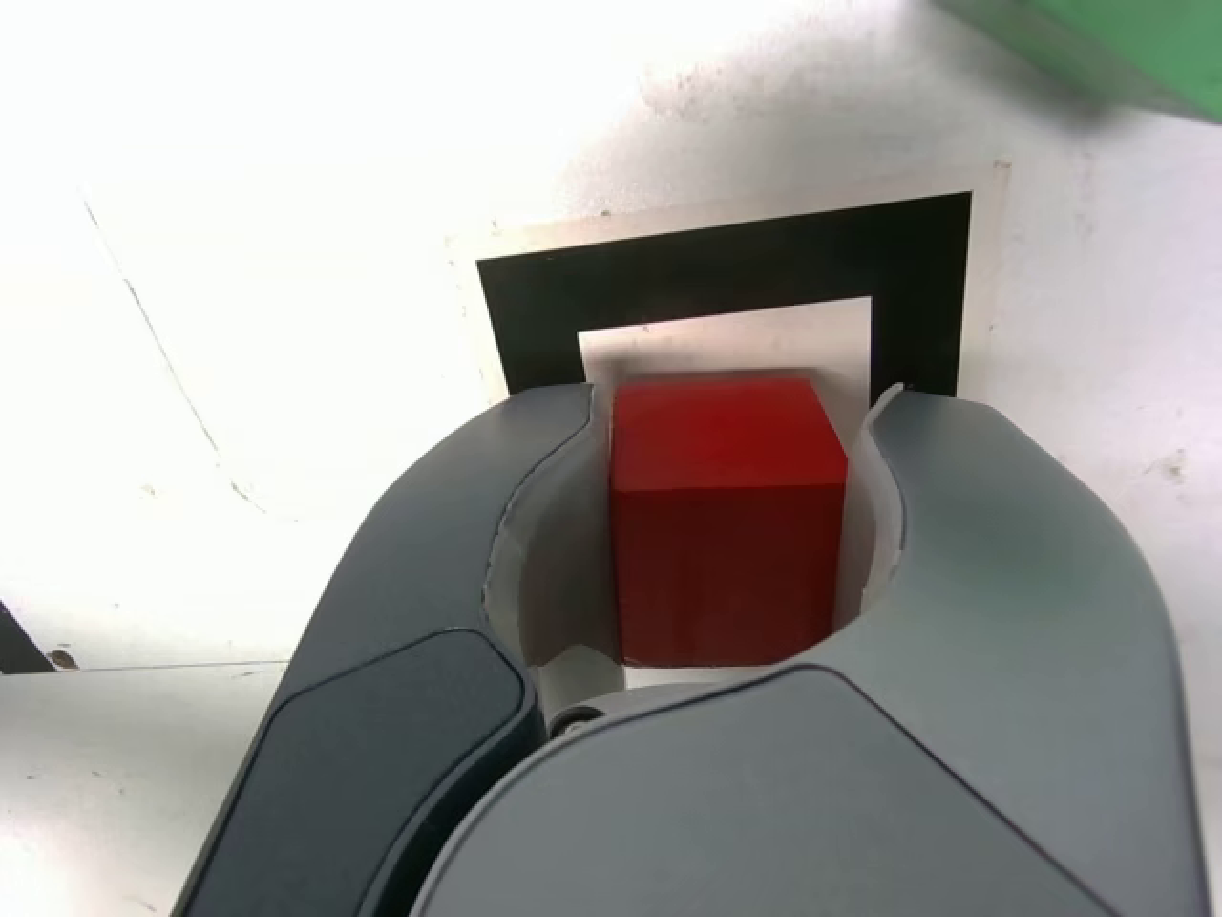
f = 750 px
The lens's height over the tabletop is 5.9 in.
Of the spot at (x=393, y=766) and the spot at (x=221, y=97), the spot at (x=221, y=97) is lower.
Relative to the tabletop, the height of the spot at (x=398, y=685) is 4.1 in.
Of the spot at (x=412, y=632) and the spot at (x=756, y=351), the spot at (x=412, y=632) is higher.
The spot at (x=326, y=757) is 4.4 in above the tabletop.
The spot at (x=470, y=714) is 4.2 in above the tabletop.
